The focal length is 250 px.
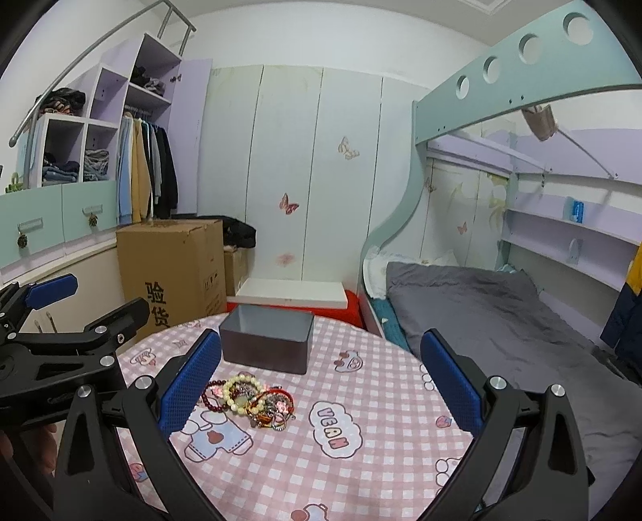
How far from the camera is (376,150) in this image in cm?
140.9

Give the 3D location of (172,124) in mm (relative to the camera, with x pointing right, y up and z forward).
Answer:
(-958, 890, 1219)

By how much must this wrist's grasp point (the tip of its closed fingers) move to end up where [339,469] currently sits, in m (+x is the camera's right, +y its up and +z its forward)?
(0.020, -0.191, 0.070)

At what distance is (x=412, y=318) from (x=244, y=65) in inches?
70.92

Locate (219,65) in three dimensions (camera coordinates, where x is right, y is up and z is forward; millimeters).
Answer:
(-687, 1335, 1199)

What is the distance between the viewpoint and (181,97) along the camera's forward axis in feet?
3.860

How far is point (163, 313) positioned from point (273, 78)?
1.490 metres

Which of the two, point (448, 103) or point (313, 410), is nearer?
point (313, 410)

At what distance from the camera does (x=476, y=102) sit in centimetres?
67.3

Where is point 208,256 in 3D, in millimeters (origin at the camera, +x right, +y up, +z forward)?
(-475, 19, 984)

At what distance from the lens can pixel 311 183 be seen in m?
1.465

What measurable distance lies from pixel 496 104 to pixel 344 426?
3.235 ft

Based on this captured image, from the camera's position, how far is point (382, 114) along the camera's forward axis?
1.341 m

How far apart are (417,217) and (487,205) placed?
60.1 centimetres

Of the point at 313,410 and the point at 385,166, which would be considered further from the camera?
the point at 385,166

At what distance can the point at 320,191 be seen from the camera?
1.480m

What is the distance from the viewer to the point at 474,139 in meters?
1.004

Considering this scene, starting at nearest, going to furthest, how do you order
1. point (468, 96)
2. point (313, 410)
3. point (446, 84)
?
point (313, 410) → point (468, 96) → point (446, 84)

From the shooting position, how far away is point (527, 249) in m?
1.221

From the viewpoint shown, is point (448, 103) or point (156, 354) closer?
point (156, 354)

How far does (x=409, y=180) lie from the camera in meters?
1.437

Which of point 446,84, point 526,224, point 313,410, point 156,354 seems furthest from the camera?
point 526,224

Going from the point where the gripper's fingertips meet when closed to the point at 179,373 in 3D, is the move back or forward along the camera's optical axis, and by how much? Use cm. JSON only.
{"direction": "back", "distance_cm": 5.6}

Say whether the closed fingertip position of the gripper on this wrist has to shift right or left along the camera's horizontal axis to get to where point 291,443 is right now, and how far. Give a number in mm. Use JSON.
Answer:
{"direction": "left", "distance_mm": 35}

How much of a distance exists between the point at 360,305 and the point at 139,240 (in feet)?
4.139

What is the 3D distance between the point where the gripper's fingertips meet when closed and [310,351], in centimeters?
30.9

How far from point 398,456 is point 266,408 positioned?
176mm
